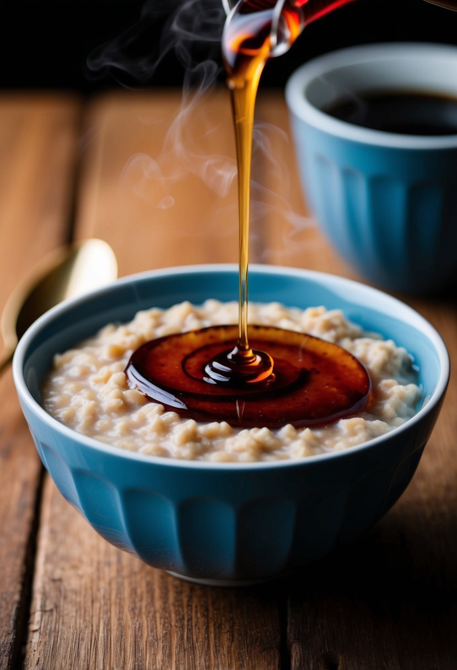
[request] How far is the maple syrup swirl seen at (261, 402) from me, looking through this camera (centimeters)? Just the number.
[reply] 45.1
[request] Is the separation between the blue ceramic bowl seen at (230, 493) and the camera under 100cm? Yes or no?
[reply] yes
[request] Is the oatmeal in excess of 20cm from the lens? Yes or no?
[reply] yes
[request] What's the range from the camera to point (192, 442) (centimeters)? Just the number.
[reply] 43.1
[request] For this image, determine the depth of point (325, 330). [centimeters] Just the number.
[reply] 50.3
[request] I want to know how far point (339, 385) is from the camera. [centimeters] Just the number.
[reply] 46.1
